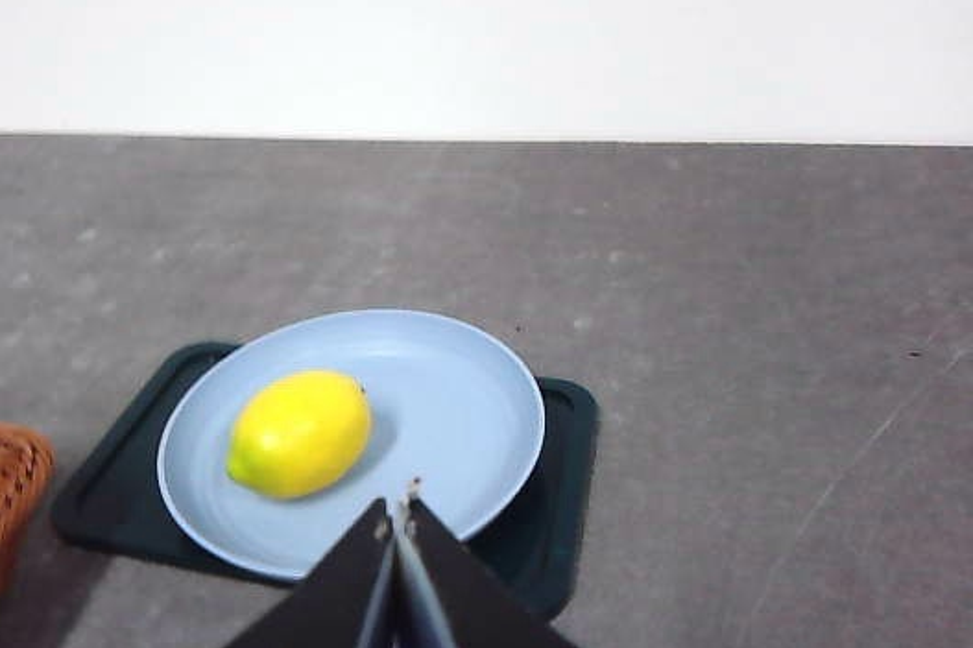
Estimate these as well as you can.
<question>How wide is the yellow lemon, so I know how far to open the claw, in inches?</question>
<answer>2.4</answer>
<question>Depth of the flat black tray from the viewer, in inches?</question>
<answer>16.7</answer>
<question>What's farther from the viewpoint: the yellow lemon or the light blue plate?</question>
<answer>light blue plate</answer>
